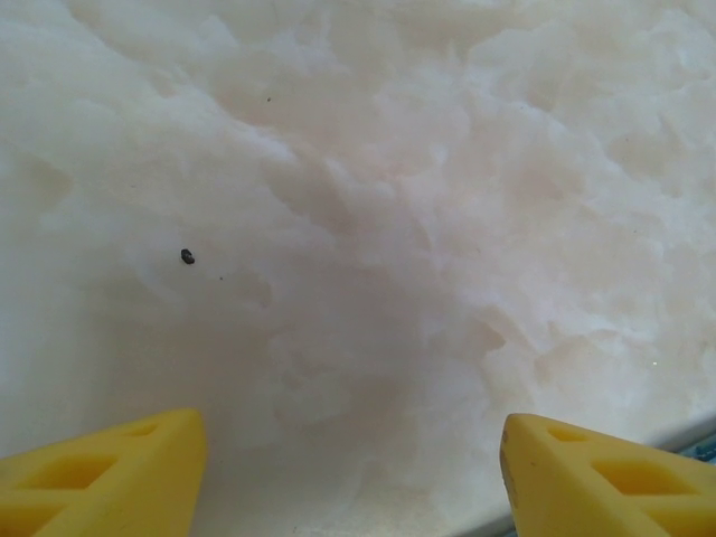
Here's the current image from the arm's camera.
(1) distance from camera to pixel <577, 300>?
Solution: approximately 13.9 cm
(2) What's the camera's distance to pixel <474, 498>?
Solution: approximately 12.2 cm
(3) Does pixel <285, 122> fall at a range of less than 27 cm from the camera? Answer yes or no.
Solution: yes
